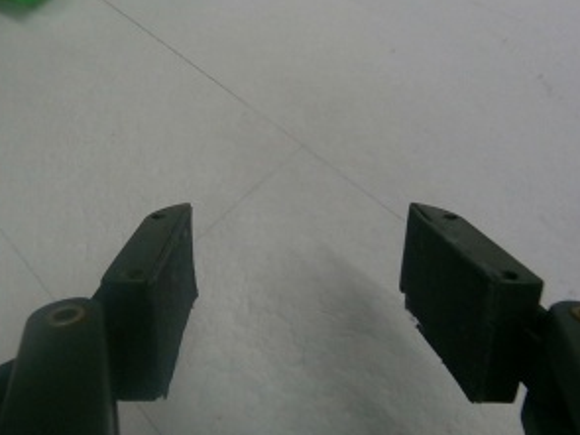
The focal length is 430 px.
1. Report the depth value at the point at (415, 280). Measure in centimetres. Just the number.
9.6
2. Report the depth value at the point at (85, 50). Measure in centimetres. Just the number.
17.1
3. Report the depth value at the point at (472, 292). Measure in centimetres. Just the number.
7.5
4. Report the depth value at the point at (459, 231). Measure in centimetres. Just the number.
8.6
5. Report the depth value at the point at (189, 404). Measure in centimetres. Just the number.
11.4
6. Report the depth value at the point at (240, 213). Measure in centimetres. Just the number.
14.1
7. Give the depth of the point at (207, 211) relative to the camera. Measure in centimetres. Just the number.
14.0
8. how far apart the point at (189, 404) and the point at (472, 292)
Measure in centimetres. Just the number.
8.0
